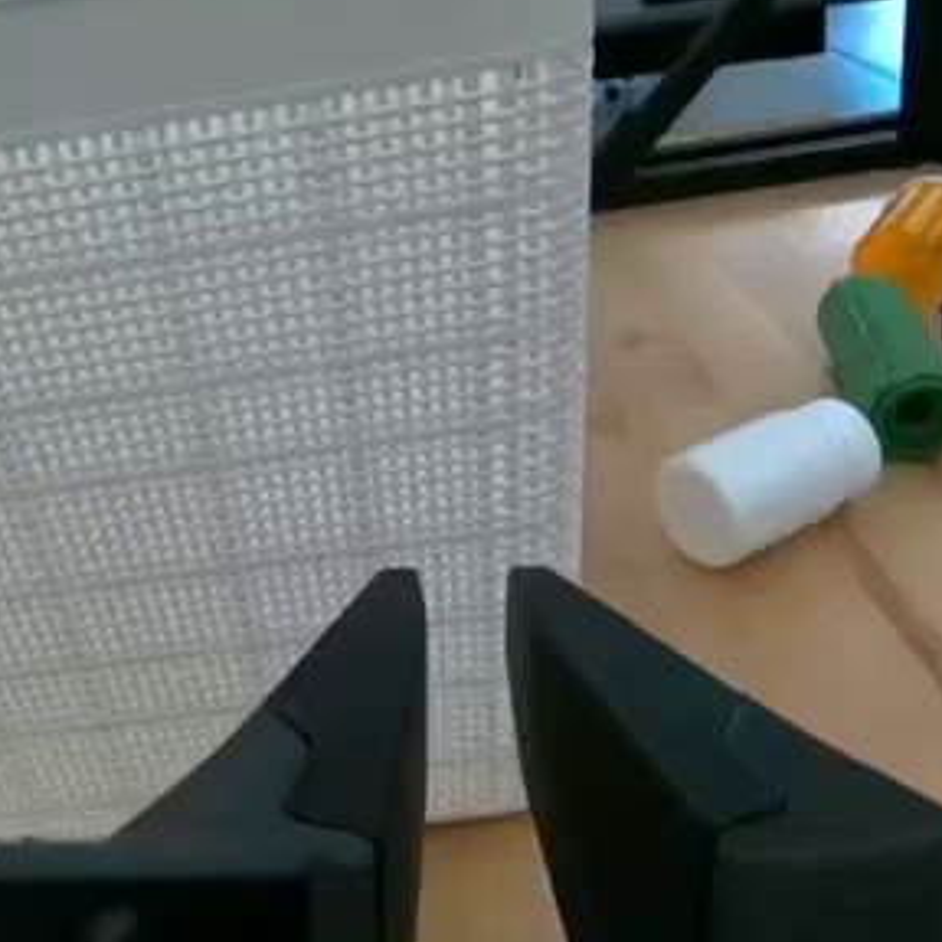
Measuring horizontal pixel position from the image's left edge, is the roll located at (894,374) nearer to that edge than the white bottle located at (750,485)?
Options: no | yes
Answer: no
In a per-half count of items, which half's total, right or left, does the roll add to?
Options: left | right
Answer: right
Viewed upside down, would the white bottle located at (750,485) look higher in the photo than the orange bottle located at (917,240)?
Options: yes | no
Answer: yes
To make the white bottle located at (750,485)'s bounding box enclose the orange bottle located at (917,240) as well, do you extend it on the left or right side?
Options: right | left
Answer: right
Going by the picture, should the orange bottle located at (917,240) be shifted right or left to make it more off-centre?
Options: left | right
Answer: right
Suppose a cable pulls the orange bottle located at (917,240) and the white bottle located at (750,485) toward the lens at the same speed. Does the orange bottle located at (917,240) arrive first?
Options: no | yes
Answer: no
